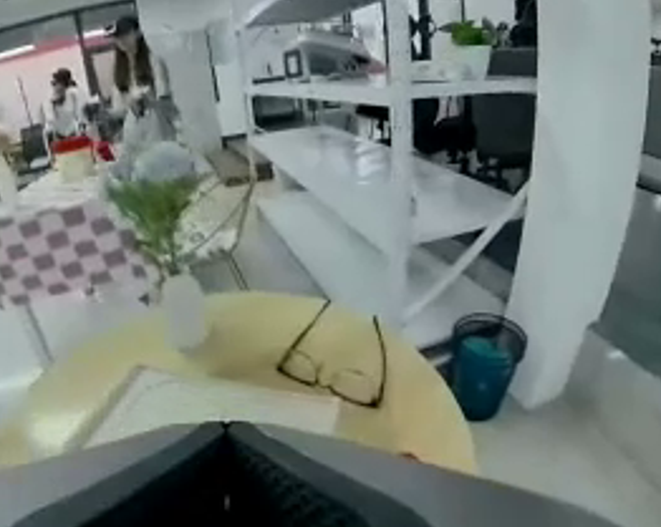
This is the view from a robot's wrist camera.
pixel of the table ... (394, 424)
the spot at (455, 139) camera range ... 2.10 meters.
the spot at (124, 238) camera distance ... 1.20 meters.
